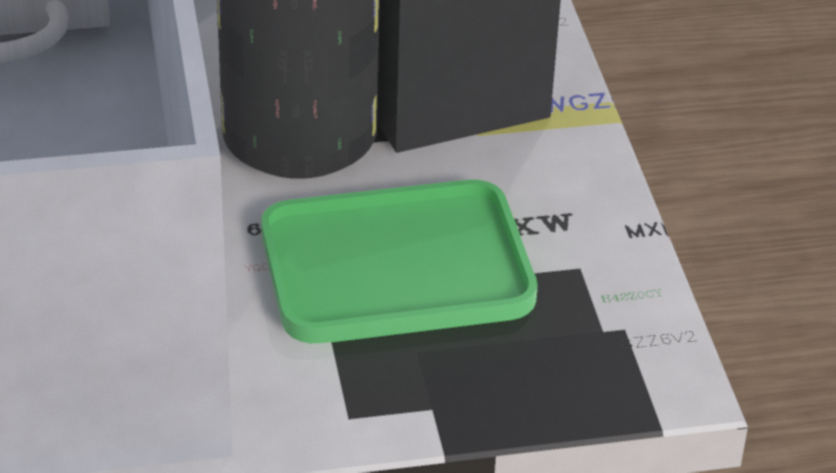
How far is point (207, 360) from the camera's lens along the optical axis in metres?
0.905

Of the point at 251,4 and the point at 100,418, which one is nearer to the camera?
the point at 100,418

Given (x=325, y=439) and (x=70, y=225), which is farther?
(x=325, y=439)

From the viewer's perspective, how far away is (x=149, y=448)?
93.4cm

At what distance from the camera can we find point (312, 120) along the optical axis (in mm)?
1061

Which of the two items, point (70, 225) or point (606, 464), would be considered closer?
point (70, 225)

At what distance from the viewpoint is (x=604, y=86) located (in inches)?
45.64

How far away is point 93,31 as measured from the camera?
1.179m

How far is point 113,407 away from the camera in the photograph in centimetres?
91.4

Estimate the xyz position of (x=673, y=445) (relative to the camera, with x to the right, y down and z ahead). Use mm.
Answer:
(116, 95, 971)

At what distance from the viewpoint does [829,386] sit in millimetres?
2232

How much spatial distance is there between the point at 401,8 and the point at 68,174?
270 millimetres

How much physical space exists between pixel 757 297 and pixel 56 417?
1.514 m

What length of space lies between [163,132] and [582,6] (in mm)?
1678

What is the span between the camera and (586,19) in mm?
2718

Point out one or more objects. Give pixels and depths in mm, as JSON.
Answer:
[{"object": "tray", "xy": [396, 261], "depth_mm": 1042}]

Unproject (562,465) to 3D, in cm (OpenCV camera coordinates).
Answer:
(6.5, 10.3, 96.6)

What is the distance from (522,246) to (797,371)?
1.261 metres
